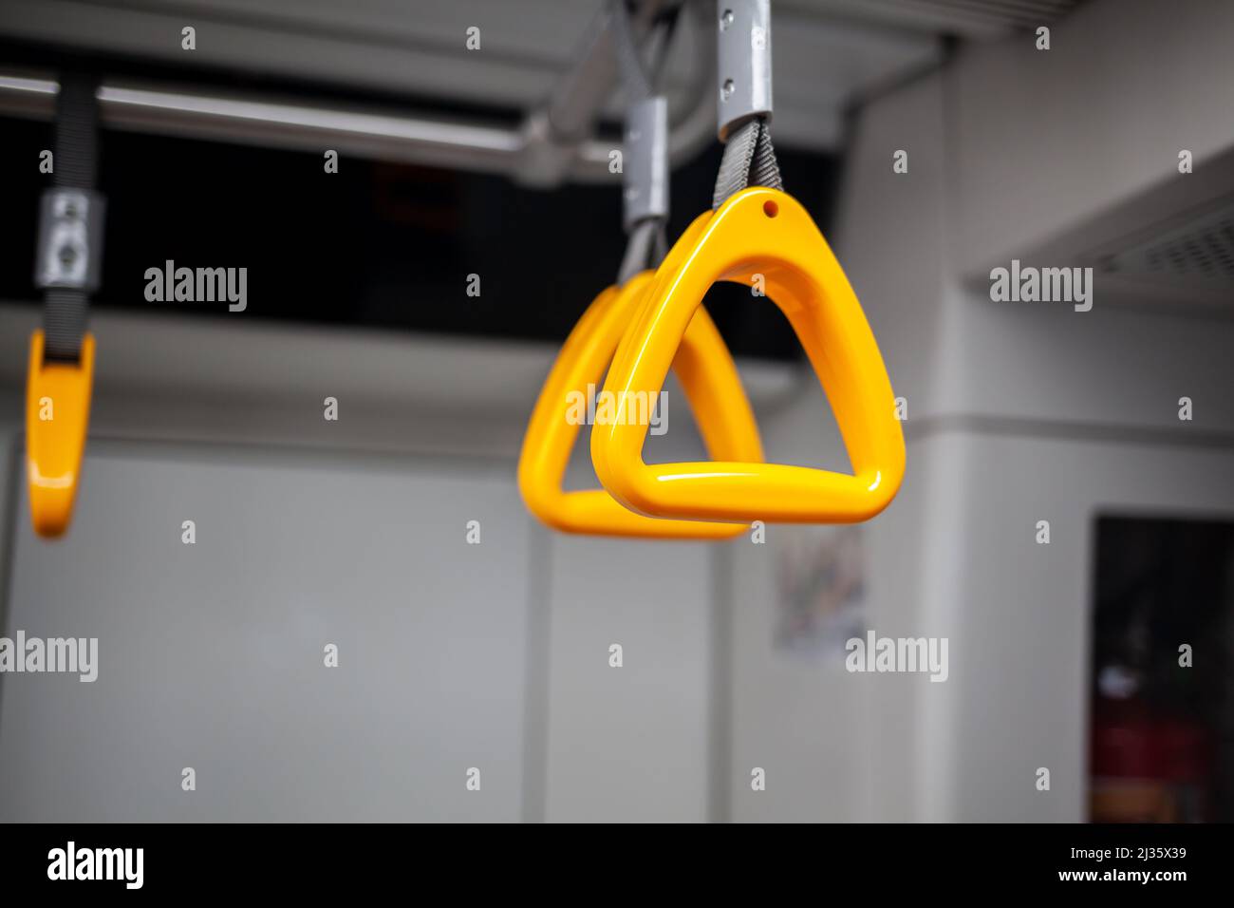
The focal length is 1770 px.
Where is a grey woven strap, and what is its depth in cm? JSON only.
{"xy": [70, 177], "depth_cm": 98.9}
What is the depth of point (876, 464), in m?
0.853
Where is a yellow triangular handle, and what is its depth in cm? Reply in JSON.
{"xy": [823, 339], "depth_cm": 86.6}
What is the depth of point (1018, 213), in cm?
141.2
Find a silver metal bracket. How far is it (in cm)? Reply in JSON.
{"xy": [645, 162], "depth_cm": 98.2}
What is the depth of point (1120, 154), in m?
1.275
